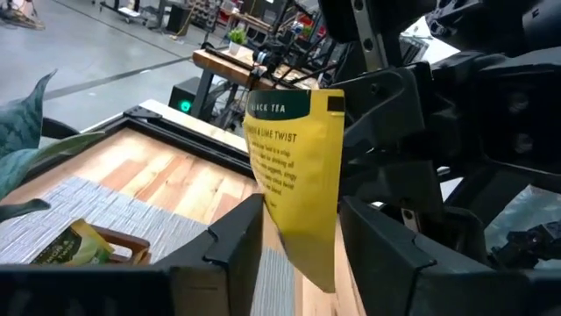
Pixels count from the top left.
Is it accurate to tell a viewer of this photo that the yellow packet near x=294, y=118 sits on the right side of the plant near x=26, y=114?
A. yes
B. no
A
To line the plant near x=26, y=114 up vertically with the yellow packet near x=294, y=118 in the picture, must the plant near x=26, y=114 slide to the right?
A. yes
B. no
A
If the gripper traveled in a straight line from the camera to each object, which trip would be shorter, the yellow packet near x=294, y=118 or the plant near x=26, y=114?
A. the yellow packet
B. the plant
A
